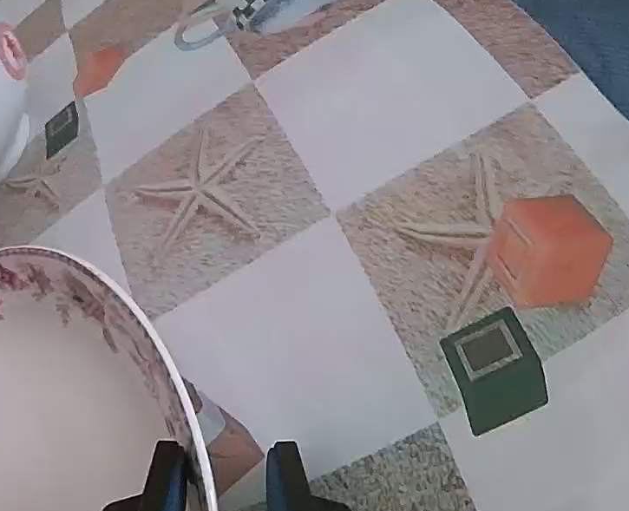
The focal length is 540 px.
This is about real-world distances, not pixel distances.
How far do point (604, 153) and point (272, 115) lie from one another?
0.100 m

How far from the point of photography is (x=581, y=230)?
120mm

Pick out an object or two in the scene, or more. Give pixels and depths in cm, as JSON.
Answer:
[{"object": "floral plate", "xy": [30, 443], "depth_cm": 14.9}]

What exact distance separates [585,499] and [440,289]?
0.061m

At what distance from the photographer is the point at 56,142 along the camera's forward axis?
0.208 meters

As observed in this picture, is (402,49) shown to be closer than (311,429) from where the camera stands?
No

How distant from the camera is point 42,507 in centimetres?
13.9

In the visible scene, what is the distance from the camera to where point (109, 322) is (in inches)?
5.39

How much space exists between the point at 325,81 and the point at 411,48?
0.098ft

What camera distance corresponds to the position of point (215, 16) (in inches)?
7.85

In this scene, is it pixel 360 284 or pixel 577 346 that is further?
pixel 360 284

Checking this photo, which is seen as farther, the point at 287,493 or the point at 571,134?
the point at 571,134

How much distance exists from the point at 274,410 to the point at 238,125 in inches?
3.64

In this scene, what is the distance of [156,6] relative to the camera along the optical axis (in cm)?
21.9

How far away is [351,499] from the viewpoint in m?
0.116

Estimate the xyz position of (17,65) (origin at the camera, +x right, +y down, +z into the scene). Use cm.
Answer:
(-11.7, -8.2, 18.4)

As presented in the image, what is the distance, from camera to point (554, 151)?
0.130 meters

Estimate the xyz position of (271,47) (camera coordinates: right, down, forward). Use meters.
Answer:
(-0.013, -0.074, 0.179)
